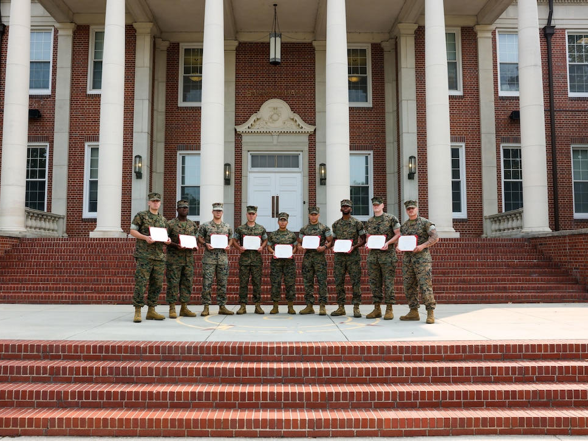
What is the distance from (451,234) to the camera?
13771 mm

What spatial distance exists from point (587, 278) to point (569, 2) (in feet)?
42.4

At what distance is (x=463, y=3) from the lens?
58.1 feet

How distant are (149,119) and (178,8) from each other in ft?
13.4

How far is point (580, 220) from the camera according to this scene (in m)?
18.6

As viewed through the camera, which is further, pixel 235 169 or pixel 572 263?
pixel 235 169

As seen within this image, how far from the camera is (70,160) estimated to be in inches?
712

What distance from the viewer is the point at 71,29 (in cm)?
1828

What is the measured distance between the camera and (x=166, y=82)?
1915 cm

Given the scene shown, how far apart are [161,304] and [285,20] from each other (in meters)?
12.5

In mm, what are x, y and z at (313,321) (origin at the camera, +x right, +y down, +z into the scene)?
(323, 1703, 8346)

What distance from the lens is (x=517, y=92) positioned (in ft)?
62.7

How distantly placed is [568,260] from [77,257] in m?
12.1

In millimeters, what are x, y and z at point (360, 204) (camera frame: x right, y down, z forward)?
(2588, -628, 19238)

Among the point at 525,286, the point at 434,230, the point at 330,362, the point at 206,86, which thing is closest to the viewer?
the point at 330,362

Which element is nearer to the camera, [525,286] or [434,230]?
[434,230]

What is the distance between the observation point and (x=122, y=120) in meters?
14.3

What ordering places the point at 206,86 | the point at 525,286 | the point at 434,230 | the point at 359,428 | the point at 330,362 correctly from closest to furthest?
the point at 359,428, the point at 330,362, the point at 434,230, the point at 525,286, the point at 206,86

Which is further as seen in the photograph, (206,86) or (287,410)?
(206,86)

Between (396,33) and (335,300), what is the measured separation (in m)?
12.3

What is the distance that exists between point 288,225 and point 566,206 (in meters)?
10.4

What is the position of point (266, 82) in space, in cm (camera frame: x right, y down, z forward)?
(-106, -540, 1928)

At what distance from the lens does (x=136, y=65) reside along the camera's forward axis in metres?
18.1
